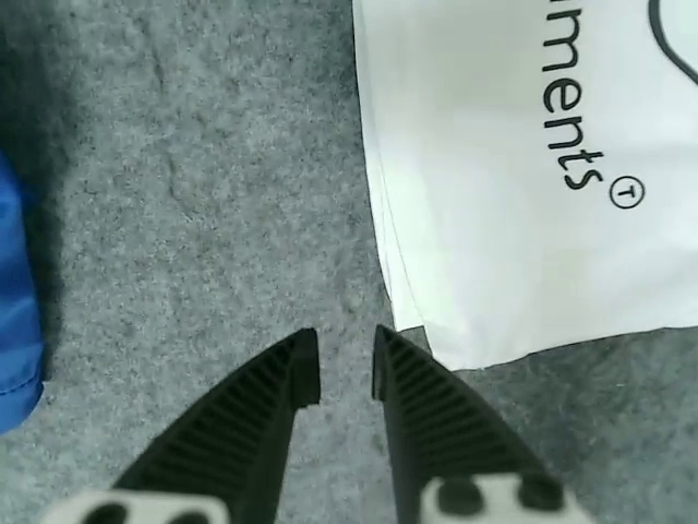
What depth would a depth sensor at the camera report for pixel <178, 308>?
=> about 21.5 centimetres
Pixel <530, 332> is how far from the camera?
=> about 21.8 centimetres
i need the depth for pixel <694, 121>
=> about 18.9 centimetres
